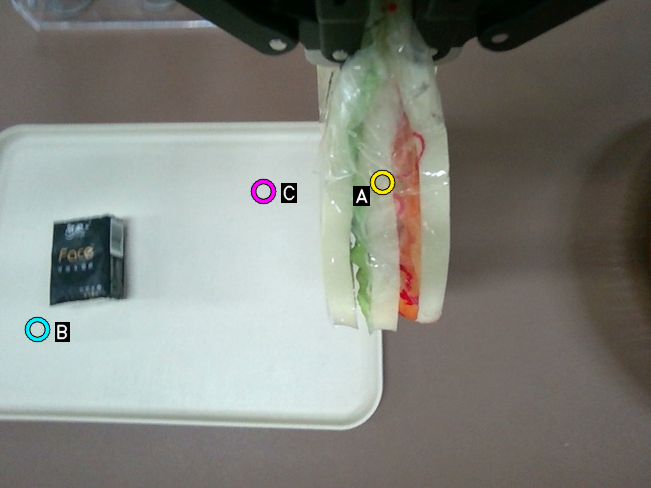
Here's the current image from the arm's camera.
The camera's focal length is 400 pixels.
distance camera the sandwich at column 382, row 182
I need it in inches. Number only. 5.6
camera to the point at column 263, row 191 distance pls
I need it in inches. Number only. 14.4
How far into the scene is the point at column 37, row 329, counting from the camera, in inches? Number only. 13.6
